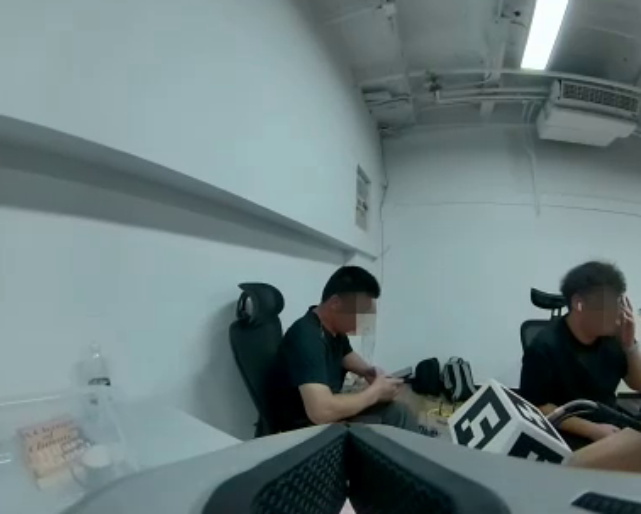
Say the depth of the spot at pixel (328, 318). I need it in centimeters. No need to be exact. 102 centimeters
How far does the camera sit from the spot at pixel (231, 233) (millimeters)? 1120 millimeters
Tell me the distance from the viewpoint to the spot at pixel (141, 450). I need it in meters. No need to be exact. 0.44 meters
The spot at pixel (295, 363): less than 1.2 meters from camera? yes
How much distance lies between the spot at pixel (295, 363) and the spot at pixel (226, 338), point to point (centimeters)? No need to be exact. 41 centimeters
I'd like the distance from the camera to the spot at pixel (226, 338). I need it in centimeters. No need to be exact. 105 centimeters
